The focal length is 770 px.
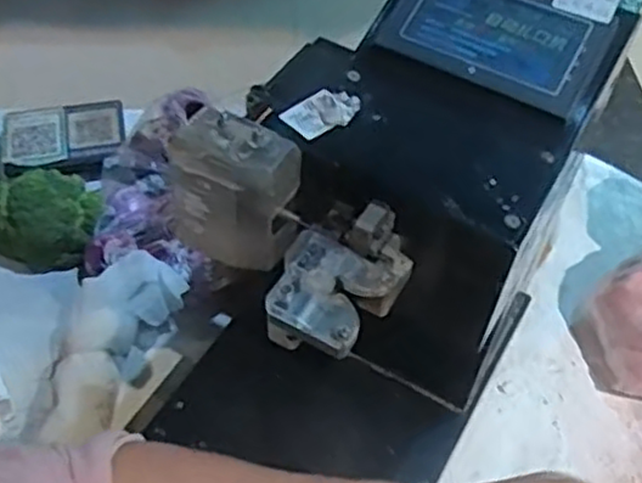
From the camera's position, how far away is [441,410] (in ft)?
2.35

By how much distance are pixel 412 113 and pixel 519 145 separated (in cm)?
7.0

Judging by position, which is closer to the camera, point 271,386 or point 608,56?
point 608,56

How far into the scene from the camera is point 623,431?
2.499ft

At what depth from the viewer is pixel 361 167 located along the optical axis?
0.48 m

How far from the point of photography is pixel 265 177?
0.44 metres

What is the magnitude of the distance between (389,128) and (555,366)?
436 mm

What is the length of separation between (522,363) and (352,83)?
433 millimetres

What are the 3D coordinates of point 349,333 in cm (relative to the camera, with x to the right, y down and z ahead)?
(1.6, 5.1, 42.2)

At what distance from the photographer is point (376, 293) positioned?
0.44 meters

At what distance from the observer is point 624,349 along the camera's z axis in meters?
0.76

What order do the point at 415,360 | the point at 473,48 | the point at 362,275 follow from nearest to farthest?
the point at 362,275 → the point at 473,48 → the point at 415,360

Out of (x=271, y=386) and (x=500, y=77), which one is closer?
(x=500, y=77)

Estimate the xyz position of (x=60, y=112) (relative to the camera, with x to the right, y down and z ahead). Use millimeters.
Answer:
(-326, -161, 980)

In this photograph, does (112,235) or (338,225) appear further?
(112,235)

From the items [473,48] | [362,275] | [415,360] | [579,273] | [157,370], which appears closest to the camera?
[362,275]

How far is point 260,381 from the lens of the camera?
73.9cm

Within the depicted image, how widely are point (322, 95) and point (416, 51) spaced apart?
72 mm

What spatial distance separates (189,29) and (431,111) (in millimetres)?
2215

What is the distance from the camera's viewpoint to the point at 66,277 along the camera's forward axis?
0.87 m

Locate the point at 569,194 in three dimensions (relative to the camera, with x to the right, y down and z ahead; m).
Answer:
(0.297, -0.057, 0.916)

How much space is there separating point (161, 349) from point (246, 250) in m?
0.35

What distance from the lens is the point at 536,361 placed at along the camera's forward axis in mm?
813
